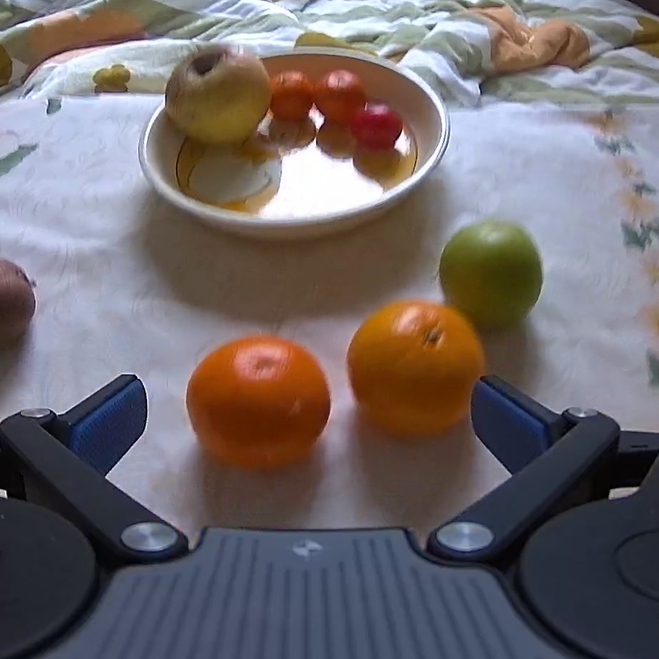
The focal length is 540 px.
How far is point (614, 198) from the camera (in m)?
0.313
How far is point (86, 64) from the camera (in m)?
0.810
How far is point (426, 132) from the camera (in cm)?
33.8
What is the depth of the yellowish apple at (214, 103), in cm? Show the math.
Real span ≈ 6.5 cm
Edge pixels: (199, 143), (236, 50)
Span in pixels = sqrt((236 - 199)^2 + (143 - 50)^2) = 100 px
Distance from the camera = focal length * real span / span in pixels = 540 * 6.5 / 100 = 35.1 cm
